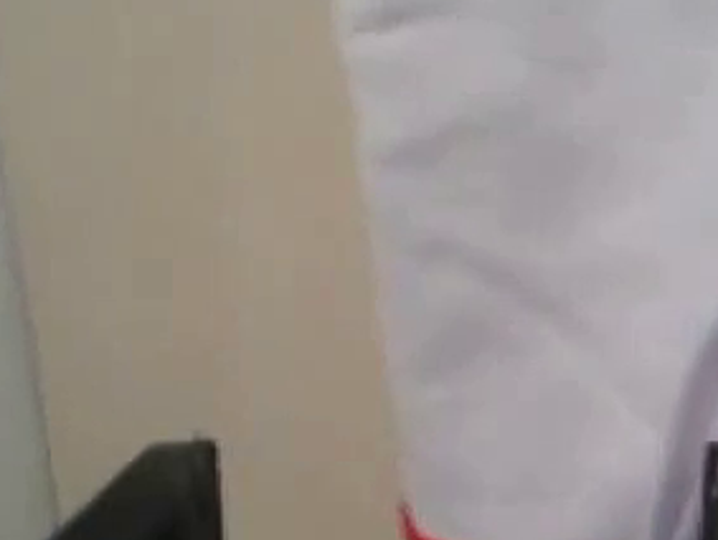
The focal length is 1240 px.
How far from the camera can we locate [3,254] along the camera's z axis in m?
0.378

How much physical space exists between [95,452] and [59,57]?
0.110 metres

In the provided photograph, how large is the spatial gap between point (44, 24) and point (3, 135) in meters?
0.043

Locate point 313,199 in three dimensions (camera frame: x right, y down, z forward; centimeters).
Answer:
(-1.0, -1.5, 26.5)

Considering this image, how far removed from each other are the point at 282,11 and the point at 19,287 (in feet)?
0.503

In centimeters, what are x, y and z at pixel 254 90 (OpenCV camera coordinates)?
(-2.3, -3.9, 27.3)

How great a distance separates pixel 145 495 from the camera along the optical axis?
0.343ft

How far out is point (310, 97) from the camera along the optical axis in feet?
0.849

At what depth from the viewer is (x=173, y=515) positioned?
4.05 inches

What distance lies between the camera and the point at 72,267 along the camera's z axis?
0.349 meters

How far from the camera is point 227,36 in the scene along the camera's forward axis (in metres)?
0.276

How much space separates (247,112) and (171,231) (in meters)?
0.047

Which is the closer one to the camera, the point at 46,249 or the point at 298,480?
the point at 298,480

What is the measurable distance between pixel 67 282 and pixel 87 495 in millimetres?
62

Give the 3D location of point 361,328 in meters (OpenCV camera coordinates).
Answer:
(0.001, 0.012, 0.263)

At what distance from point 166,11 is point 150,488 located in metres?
0.202

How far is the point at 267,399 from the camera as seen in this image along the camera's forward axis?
0.962 feet

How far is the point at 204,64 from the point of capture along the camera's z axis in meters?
0.284

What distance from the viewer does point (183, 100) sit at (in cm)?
29.3
